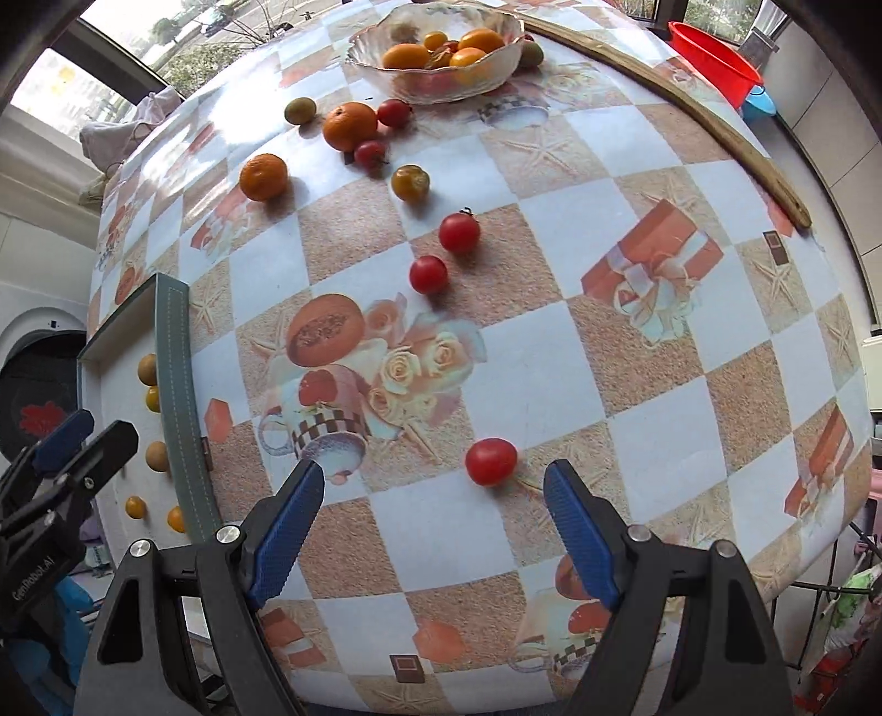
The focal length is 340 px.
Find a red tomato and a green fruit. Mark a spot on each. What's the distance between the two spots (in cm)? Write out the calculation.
Red tomato: at (491, 458), depth ≈ 14.6 cm
Green fruit: at (301, 110), depth ≈ 19.6 cm
Difference across the image ≈ 28.4 cm
Depth difference = 19.6 − 14.6 = 5.0 cm
Straight-line distance = √(difference across the image² + depth difference²) = √(28.4² + 5.0²) = 28.8 cm
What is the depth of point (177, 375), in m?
0.194
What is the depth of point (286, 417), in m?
0.189
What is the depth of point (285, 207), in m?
0.205
